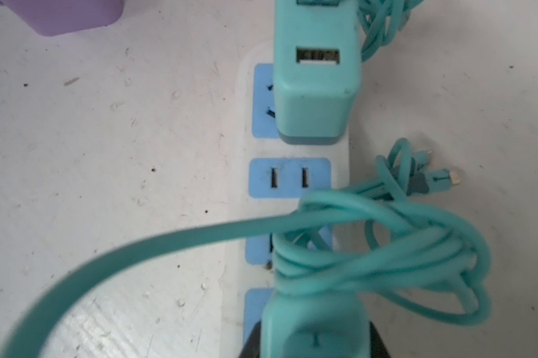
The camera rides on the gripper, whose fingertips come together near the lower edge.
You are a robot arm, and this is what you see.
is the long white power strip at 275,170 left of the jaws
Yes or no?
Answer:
yes
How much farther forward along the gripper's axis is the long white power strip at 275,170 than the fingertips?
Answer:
Looks like 1.4 in.
